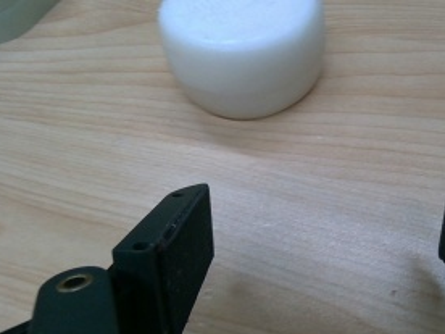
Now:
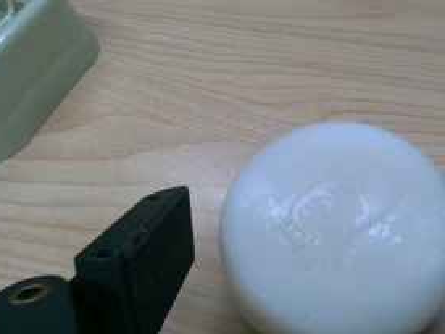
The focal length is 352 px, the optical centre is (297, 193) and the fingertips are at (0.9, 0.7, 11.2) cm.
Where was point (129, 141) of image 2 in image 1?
[107, 23]
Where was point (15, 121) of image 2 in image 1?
[19, 7]
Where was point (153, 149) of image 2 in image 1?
[125, 26]
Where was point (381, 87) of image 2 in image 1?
out of view
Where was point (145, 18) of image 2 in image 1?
out of view
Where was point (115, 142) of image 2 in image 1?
[96, 25]
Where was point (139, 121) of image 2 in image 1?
[115, 12]
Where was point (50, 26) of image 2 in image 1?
out of view
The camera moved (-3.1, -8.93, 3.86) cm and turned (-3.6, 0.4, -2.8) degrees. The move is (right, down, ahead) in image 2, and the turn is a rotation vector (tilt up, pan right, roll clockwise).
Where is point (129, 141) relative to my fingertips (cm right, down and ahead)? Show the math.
Same point in image 1: (107, 23)
Lens distortion: small
Corrected for the turn = (107, 23) rotated by (3.6, -0.4, 2.8) degrees = (107, -16)
Shift in y = -16 - 141 = -157 px
Pixels from centre = -16 - 193 = -209 px
Depth = (focal length * move down - pixels from centre * move ahead) / shift = (352 * (-8.93) - (-209) * 3.86) / (-157) = (-3143.36 - (-806.74)) / (-157) = -2336.62 / (-157) = 14.9 cm
Right of the camera = (x - centre x) * depth / focal length = (129 - 297) * 14.9 / 352 = -7.1 cm
Down from the camera = (y - centre y) * depth / focal length = (141 - 193) * 14.9 / 352 = -2.2 cm
Offset = (right, down, depth) - fingertips = (-7.1, -2.2, 14.9) - (0.9, 0.7, 11.2) = (-8.0, -2.9, 3.7) cm
Is that point where the fingertips would close? no
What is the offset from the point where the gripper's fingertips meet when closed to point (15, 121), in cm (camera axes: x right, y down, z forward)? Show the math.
Same point in image 1: (19, 7)
Lens distortion: small
Corrected for the turn = (19, 7) rotated by (3.6, -0.4, 2.8) degrees = (15, -38)
Shift in y = -38 - 121 = -159 px
Pixels from centre = -38 - 193 = -231 px
Depth = (focal length * move down - pixels from centre * move ahead) / shift = (352 * (-8.93) - (-231) * 3.86) / (-159) = (-3143.36 - (-891.66)) / (-159) = -2251.7 / (-159) = 14.2 cm
Right of the camera = (x - centre x) * depth / focal length = (15 - 297) * 14.2 / 352 = -11.4 cm
Down from the camera = (y - centre y) * depth / focal length = (121 - 193) * 14.2 / 352 = -2.9 cm
Offset = (right, down, depth) - fingertips = (-11.4, -2.9, 14.2) - (0.9, 0.7, 11.2) = (-12.3, -3.6, 3.0) cm
Is that point where the fingertips would close? no
